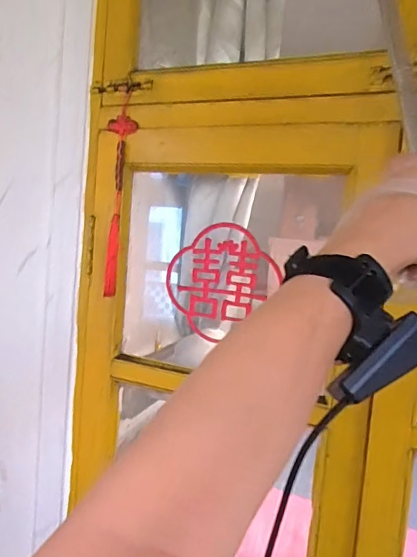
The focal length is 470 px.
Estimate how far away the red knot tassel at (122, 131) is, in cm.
80.7
